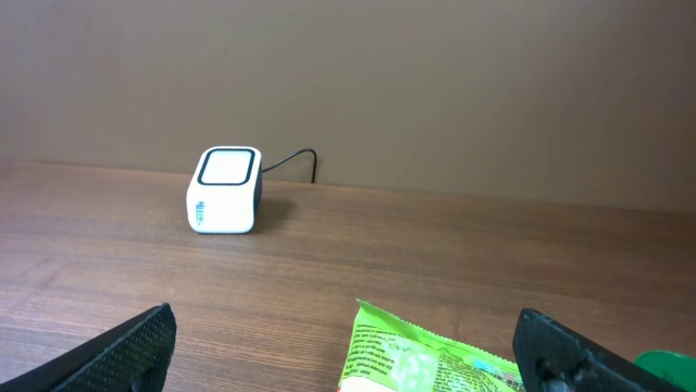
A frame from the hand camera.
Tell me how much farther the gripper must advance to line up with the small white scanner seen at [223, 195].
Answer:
34.9 centimeters
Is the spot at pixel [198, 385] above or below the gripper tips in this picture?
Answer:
below
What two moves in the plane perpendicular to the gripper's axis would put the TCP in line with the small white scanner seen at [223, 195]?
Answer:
16.2 centimeters left, 12.2 centimeters down
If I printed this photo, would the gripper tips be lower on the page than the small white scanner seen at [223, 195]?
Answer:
yes
